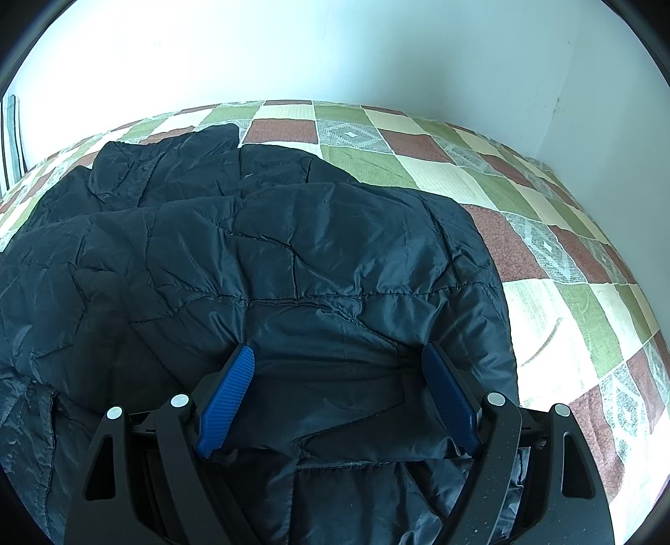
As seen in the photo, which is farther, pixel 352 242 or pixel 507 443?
pixel 352 242

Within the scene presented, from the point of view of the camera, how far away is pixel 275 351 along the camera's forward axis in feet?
0.353

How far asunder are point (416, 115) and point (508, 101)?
0.291 metres

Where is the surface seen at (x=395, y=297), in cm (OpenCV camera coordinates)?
(2.8, 0.8, 12.3)

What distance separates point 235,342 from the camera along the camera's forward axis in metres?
0.107

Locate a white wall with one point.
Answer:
[335,46]

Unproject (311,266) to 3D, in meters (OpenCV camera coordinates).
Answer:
(-0.014, -0.008, 0.129)

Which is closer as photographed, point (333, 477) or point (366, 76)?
point (333, 477)

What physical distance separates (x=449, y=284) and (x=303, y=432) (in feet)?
0.327

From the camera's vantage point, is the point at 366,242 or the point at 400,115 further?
the point at 400,115

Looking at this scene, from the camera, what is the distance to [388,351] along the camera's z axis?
0.370 ft

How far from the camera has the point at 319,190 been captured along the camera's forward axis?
0.501 ft

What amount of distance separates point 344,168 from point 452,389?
23.1 cm

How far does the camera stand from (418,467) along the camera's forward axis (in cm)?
8.5

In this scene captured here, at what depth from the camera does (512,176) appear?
34.6cm

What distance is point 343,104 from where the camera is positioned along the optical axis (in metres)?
0.443

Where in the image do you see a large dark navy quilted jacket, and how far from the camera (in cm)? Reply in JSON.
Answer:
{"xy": [268, 268], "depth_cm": 12.8}

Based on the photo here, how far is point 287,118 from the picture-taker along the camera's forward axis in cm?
34.4

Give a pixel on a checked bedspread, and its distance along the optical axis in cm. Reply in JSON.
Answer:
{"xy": [557, 310], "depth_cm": 15.6}

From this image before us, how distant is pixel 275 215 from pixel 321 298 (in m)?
0.059
